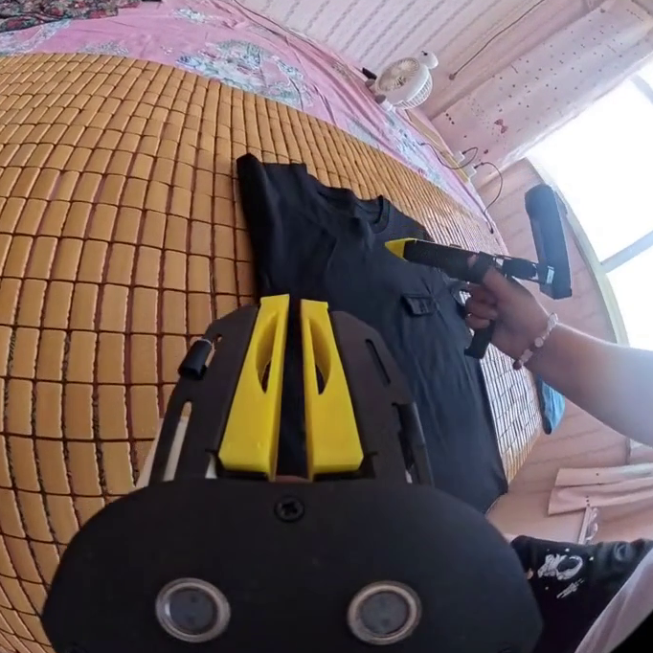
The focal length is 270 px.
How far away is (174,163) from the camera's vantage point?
231 millimetres

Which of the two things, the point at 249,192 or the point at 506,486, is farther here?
the point at 506,486

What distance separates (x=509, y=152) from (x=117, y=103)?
193.1 cm

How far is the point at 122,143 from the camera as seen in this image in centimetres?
19.3

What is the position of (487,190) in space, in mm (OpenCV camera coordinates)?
(1123, -883, 1501)

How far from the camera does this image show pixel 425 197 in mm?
649

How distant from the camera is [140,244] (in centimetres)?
19.0

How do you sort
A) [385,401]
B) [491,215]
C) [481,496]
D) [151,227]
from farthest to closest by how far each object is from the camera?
[491,215], [481,496], [151,227], [385,401]

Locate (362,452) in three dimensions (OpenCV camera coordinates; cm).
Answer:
(1.0, 3.3, 6.7)

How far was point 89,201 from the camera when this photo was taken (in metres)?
0.16

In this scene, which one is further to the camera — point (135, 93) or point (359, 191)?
point (359, 191)

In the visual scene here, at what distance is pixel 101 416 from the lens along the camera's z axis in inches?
5.52

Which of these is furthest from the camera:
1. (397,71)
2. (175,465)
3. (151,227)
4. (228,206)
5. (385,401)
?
(397,71)

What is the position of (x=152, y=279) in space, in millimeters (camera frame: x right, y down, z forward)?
(-144, -37, 191)

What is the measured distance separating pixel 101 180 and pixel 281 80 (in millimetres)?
537

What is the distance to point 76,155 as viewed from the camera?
15.8 centimetres

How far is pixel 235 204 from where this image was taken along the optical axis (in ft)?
0.88

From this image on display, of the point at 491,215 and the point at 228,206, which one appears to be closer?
the point at 228,206

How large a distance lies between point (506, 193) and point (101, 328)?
80.17 inches

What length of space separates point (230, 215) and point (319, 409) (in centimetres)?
25.2

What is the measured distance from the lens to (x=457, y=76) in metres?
1.13

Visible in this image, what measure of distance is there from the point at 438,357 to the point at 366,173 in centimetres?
37.2

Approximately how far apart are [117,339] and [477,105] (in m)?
2.19
